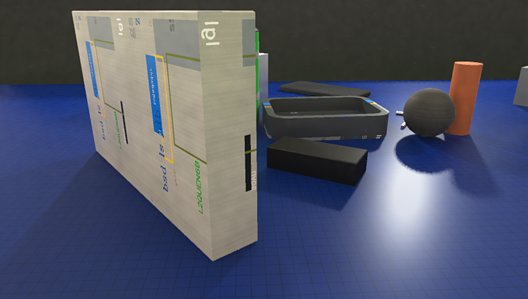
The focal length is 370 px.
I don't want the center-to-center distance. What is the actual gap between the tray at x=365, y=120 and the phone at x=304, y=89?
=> 8.1 centimetres
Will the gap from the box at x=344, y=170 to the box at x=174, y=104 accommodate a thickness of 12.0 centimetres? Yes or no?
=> no
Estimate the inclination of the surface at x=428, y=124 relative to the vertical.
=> 13 deg
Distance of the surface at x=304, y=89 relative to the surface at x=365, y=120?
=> 25.2 centimetres
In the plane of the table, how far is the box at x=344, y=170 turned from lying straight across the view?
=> 29 deg
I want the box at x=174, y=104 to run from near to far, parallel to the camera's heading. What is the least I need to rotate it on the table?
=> 39 deg
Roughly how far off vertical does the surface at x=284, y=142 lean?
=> 90 deg
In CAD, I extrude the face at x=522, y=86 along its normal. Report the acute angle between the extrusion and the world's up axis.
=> 90 deg
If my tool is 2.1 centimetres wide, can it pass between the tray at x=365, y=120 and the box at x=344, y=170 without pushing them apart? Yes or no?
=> yes
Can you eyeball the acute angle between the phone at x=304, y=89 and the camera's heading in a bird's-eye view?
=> 50 deg
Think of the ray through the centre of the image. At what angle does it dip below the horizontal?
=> 21 deg
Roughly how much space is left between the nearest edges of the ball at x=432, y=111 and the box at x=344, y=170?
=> 11.4 centimetres
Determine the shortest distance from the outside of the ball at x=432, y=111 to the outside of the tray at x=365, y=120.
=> 1.6 centimetres
